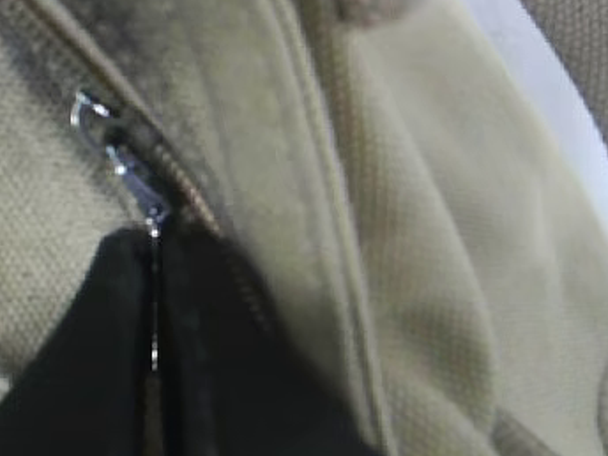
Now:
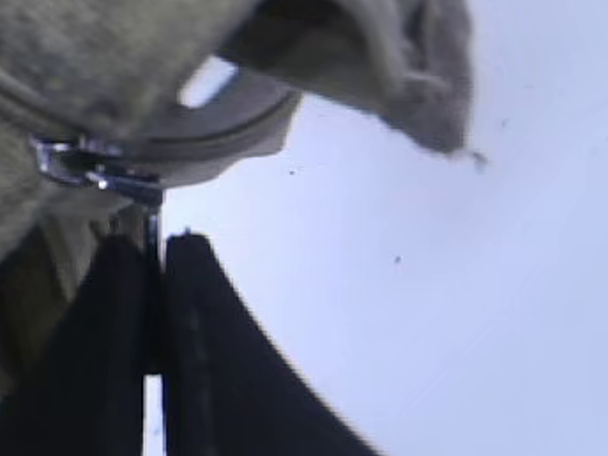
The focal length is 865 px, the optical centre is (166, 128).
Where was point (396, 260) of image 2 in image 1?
out of view
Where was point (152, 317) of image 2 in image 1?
on the gripper
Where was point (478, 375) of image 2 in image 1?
out of view
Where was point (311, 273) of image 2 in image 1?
out of view
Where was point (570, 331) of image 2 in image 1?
out of view
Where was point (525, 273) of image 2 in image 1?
out of view
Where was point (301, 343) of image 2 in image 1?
out of view
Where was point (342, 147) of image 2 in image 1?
out of view
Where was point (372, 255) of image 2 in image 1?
out of view
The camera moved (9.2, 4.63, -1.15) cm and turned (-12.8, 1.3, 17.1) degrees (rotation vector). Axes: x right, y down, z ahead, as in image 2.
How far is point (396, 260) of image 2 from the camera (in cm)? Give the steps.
Same point in image 1: out of view, so can't triangulate
Depth ≈ 31.4 cm
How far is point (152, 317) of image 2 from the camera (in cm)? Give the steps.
Same point in image 1: it moves with the camera, so can't triangulate
Depth ≈ 10.3 cm
